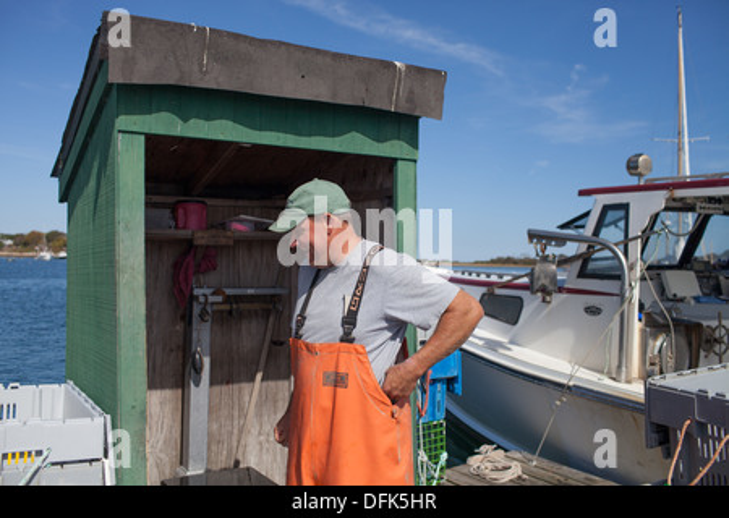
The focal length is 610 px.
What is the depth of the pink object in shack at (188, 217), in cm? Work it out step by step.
Edges: (173, 215), (207, 215)
True size ~ 25.5 cm
Size in pixels = 207 - 173 = 34 px
Distance from the camera = focal length * true size / size in pixels = 610 * 25.5 / 34 = 457.5 cm
